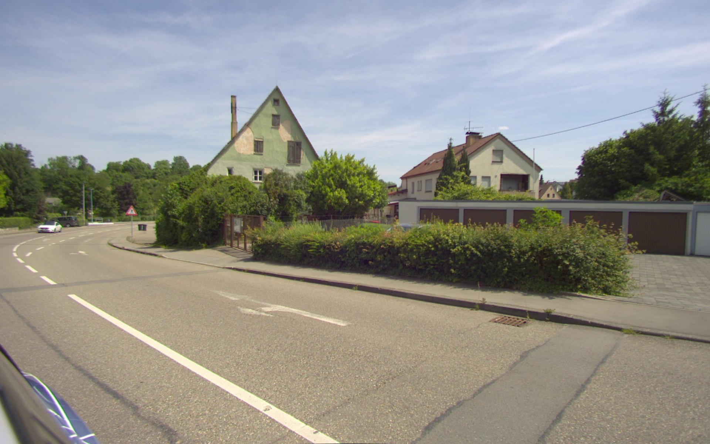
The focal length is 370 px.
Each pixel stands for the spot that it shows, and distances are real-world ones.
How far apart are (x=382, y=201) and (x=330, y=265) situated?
73.7ft

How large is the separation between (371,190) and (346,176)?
2.19 m

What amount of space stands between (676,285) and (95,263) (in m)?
20.6

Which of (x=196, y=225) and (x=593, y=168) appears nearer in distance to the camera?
(x=196, y=225)

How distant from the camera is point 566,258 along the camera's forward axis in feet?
22.1

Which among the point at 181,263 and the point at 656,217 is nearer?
the point at 181,263

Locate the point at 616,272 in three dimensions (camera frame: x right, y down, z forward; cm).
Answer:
(530, 99, 730)

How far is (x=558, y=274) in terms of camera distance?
7.33 metres

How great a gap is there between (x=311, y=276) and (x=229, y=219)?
35.1 ft

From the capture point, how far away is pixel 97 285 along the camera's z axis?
9344 mm

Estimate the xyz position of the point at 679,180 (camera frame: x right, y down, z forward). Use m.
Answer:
(19.10, -2.28, 21.32)

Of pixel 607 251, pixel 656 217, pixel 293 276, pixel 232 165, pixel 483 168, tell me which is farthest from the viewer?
pixel 483 168

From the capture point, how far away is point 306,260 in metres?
12.1

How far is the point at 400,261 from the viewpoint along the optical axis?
949 centimetres

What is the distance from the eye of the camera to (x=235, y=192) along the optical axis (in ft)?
68.7

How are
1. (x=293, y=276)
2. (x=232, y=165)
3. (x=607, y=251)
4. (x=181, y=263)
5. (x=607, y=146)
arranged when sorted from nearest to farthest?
(x=607, y=251) → (x=293, y=276) → (x=181, y=263) → (x=607, y=146) → (x=232, y=165)

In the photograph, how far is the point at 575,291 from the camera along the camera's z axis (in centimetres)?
661

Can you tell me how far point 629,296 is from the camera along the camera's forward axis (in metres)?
6.22

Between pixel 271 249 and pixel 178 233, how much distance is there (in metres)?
12.0

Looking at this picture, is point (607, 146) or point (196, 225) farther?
point (607, 146)

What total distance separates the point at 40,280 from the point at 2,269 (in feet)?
15.8

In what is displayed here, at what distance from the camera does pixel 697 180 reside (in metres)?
21.1

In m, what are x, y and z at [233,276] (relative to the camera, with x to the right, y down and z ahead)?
(-3.43, 1.60, 10.93)
